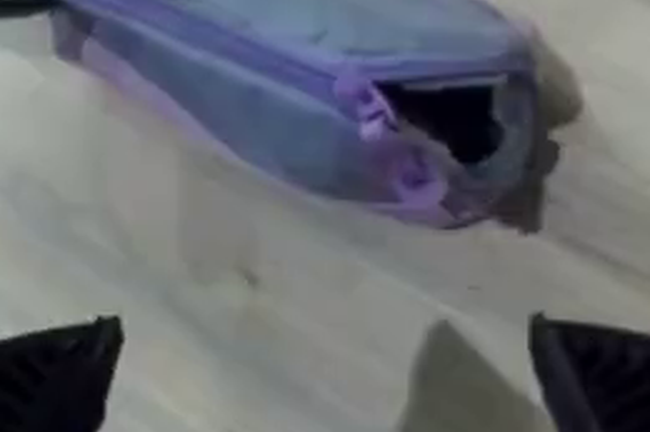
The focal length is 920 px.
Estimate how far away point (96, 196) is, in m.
0.425
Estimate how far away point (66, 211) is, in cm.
43.2
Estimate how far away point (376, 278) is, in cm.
36.6
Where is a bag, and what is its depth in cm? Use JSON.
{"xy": [348, 71], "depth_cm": 27.7}
